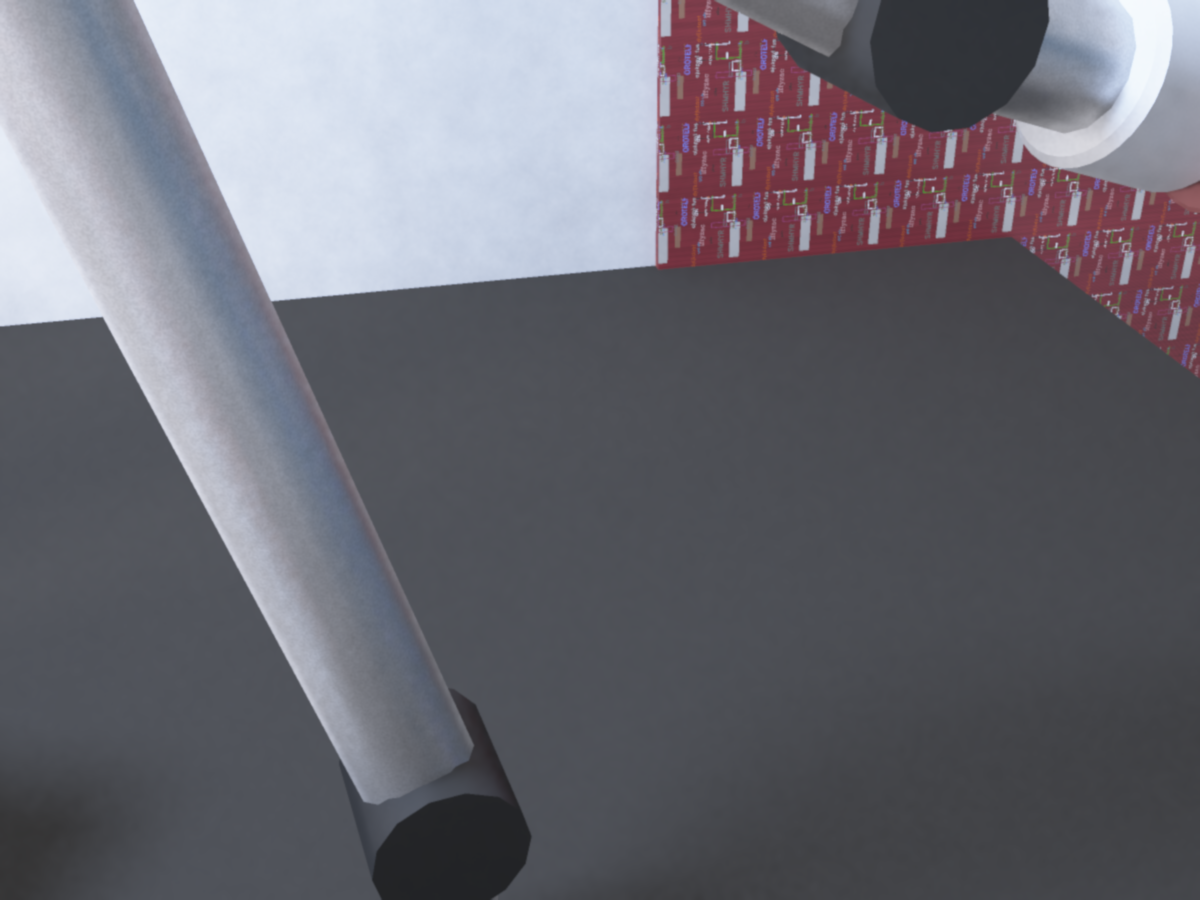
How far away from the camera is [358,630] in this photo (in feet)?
1.38

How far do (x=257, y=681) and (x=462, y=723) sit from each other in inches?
11.35

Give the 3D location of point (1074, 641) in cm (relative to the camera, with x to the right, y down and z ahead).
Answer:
(25.5, 10.3, 75.0)

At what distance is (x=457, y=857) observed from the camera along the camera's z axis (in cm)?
46.5

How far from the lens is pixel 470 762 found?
1.542ft

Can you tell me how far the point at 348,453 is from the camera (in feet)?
3.07

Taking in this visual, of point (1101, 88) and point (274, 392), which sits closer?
point (274, 392)

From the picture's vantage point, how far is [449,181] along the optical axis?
1.15m

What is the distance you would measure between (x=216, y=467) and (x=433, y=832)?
15.0 cm

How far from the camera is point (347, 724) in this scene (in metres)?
0.44

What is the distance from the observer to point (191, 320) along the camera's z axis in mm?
358

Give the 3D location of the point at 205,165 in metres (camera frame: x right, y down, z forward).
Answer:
(-0.101, -0.073, 0.356)

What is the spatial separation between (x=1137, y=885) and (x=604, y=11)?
76.9cm

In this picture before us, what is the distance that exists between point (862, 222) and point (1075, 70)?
0.84 meters

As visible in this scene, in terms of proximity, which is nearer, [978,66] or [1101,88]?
[978,66]

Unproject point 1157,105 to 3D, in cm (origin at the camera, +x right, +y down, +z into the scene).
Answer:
(16.2, -10.0, 40.6)

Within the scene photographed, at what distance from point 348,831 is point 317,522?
28.1 centimetres

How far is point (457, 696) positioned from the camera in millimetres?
504

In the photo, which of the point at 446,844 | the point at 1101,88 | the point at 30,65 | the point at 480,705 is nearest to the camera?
the point at 30,65

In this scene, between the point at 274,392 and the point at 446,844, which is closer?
the point at 274,392

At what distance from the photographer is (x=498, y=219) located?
1170mm

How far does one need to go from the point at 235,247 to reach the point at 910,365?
0.75 m

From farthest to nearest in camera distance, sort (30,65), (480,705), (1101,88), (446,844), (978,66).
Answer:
(480,705) → (446,844) → (1101,88) → (978,66) → (30,65)
